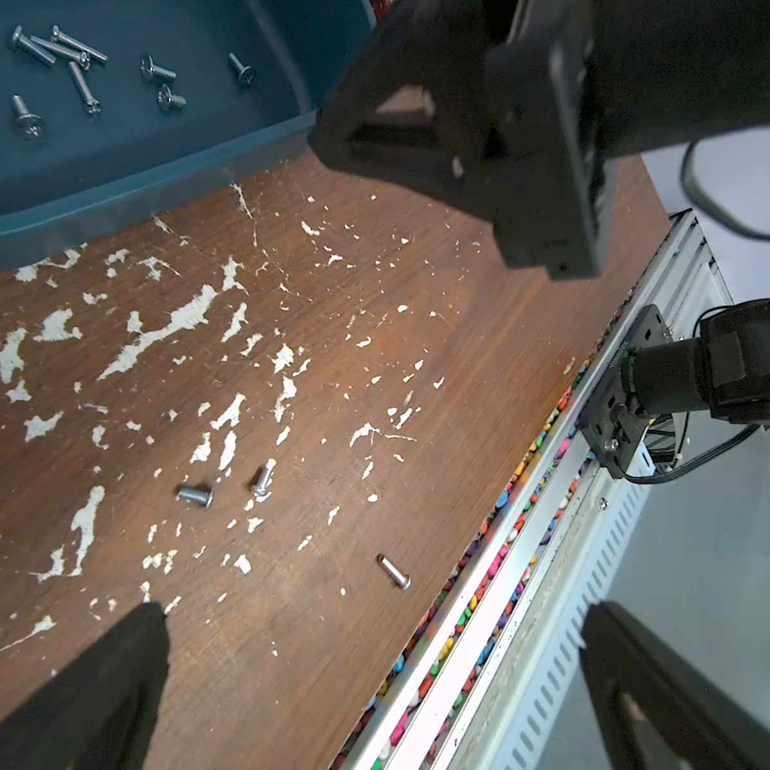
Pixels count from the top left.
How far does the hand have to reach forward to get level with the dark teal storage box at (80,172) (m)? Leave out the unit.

0.158

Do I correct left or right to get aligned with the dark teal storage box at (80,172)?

left

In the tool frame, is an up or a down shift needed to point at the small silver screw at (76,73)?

up

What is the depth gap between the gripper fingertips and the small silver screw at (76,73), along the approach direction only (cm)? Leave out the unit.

18.1

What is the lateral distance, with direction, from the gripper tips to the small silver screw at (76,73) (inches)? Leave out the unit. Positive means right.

-5.5

